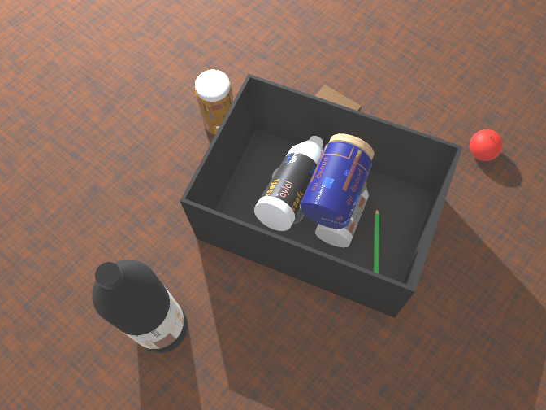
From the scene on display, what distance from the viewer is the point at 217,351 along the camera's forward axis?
0.943 metres

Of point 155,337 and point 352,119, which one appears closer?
point 155,337

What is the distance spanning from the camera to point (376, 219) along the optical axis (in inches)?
40.08

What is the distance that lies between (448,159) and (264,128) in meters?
0.363

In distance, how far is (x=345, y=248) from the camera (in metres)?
1.006

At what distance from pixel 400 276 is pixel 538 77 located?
1.757ft

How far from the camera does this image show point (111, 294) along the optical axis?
27.46 inches

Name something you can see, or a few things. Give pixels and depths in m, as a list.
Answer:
- jar (213, 98): 0.996 m
- pen (376, 242): 1.000 m
- bottle (290, 184): 0.896 m

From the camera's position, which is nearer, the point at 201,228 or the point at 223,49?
the point at 201,228

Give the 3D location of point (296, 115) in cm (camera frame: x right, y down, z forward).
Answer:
(4.2, -16.1, 101.0)

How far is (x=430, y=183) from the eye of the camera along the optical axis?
1024 mm

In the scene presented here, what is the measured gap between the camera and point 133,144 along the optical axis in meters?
1.111

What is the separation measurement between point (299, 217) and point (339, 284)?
15.0cm

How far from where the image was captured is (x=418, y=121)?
1.113m

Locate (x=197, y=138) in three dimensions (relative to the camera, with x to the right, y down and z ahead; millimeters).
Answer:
(-149, -131, 1112)

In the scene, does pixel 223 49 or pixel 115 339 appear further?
pixel 223 49

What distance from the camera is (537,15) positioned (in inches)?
47.81

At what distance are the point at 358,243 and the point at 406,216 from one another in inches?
4.15
